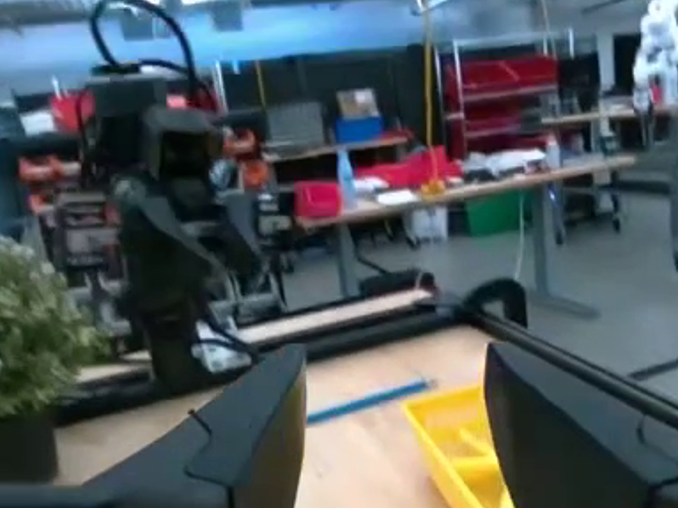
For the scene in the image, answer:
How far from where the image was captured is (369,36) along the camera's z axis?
5.10 meters

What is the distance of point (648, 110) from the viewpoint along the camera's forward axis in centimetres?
339.3

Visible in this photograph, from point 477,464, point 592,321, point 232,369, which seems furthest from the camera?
point 592,321

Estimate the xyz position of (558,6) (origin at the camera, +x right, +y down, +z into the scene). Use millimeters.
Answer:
(2079, -2344, 5408)

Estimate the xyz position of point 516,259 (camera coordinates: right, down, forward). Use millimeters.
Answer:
(1225, 39, 3936)

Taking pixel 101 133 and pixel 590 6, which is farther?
pixel 590 6

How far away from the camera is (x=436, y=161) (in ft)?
8.84

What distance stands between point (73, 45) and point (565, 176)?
411.1cm

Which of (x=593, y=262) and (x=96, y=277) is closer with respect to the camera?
(x=96, y=277)

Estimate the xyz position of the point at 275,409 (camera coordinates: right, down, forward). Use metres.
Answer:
(-0.009, 0.021, 0.076)

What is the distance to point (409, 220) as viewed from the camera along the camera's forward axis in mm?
5070

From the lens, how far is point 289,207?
0.48 m

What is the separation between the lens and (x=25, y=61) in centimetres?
464.9

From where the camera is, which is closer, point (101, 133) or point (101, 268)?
point (101, 268)

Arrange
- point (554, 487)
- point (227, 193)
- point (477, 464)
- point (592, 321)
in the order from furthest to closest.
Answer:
point (592, 321)
point (227, 193)
point (477, 464)
point (554, 487)

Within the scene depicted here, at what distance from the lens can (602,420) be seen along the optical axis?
0.232ft

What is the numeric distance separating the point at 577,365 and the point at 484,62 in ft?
16.51

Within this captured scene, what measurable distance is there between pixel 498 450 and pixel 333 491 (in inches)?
14.69

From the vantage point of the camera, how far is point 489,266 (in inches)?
153.05

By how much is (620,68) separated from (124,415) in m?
6.02

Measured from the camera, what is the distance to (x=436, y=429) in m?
0.44

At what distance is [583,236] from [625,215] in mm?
592

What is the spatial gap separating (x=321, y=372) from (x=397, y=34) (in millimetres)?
5005
